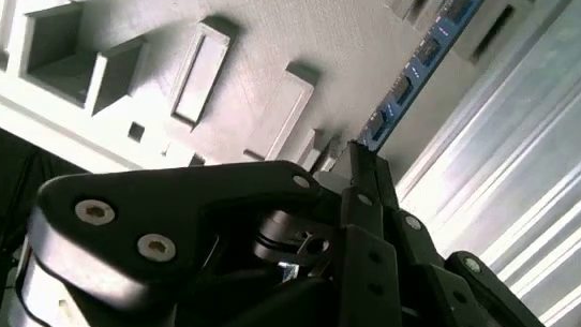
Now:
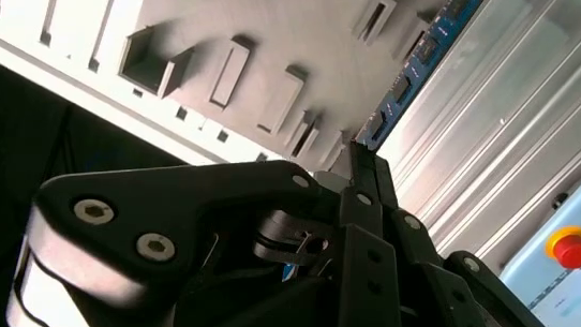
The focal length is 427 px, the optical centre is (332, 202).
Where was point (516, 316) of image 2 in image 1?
on the gripper
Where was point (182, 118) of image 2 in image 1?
[138, 139]
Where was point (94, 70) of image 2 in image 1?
[3, 67]
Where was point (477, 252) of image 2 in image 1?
[548, 318]
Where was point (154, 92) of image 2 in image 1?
[80, 103]
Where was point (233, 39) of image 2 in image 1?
[204, 21]
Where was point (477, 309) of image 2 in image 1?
on the gripper
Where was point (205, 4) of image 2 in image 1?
out of view
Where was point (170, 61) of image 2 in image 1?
[101, 54]
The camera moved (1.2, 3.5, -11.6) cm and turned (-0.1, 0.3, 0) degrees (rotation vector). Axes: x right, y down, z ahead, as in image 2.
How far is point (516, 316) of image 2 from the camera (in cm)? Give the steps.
Same point in image 1: it moves with the camera, so can't triangulate
Depth ≈ 11.0 cm
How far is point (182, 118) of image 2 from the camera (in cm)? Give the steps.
Same point in image 1: (138, 139)
Lens distortion: small
With the camera's turn undone = (138, 139) rotated by (0.1, -0.3, 0) degrees = (135, 138)
Parallax in x = 135 − 182 = -47 px
Pixels from centre = 135 − 332 = -197 px
Depth = (focal length × move right − pixels from centre × move ahead) ÷ parallax = (427 × 1.2 − (-197) × (-11.6)) ÷ (-47) = (512.4 − 2285.2) ÷ (-47) = -1772.8 ÷ (-47) = 37.7 cm
